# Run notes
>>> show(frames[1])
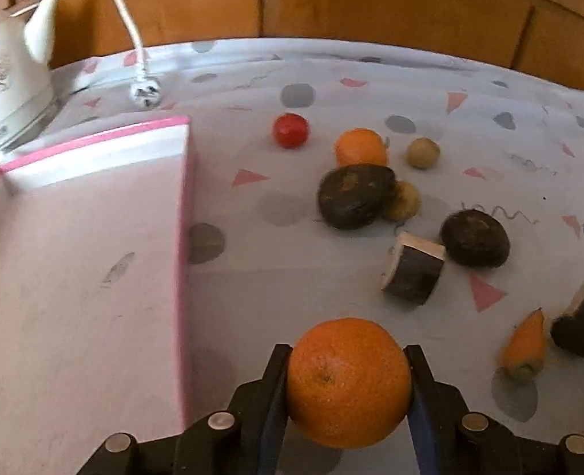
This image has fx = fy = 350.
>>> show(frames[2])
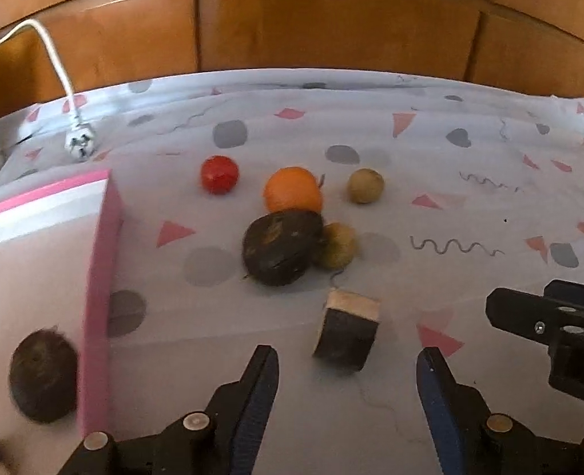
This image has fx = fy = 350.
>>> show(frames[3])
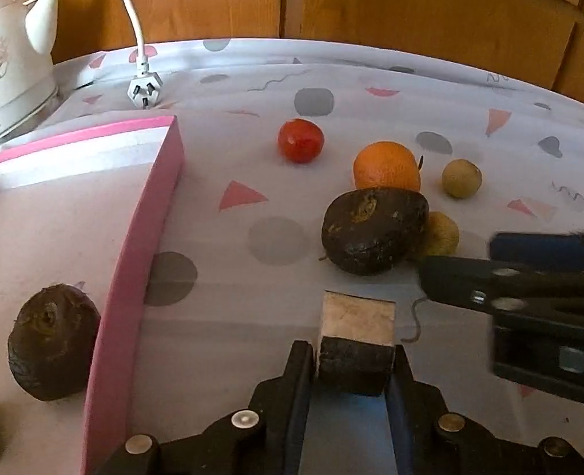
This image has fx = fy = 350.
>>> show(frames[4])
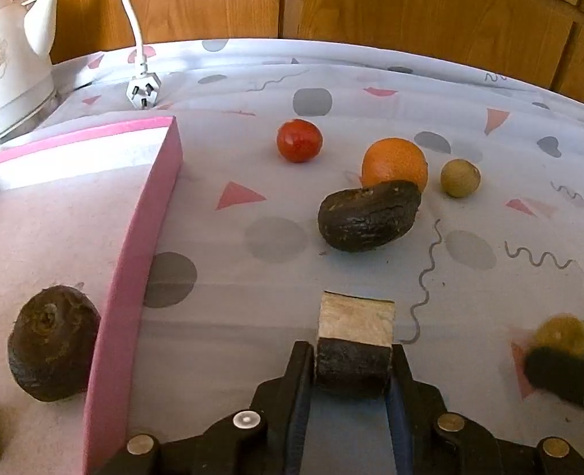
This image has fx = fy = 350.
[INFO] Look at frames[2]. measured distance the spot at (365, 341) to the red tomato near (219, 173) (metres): 0.158
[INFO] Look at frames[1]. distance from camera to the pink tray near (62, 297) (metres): 0.167
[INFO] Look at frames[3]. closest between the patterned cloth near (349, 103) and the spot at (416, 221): spot at (416, 221)
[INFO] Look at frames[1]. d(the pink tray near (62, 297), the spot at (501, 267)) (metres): 0.263
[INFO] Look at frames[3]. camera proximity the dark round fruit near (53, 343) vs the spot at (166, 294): dark round fruit near (53, 343)
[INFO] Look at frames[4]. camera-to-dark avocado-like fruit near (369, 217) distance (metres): 0.144
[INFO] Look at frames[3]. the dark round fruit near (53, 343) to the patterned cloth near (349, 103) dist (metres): 0.250
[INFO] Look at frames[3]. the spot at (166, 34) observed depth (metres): 0.365
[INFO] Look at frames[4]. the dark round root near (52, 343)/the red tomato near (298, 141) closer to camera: dark round root
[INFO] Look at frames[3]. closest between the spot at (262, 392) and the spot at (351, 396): spot at (262, 392)
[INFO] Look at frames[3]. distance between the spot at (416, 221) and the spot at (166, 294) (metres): 0.109
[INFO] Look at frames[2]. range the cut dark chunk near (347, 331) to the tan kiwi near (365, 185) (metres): 0.133
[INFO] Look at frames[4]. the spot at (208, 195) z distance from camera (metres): 0.190
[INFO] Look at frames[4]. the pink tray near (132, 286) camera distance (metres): 0.123
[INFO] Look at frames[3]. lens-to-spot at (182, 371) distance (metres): 0.116
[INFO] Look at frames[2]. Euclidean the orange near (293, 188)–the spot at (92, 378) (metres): 0.148
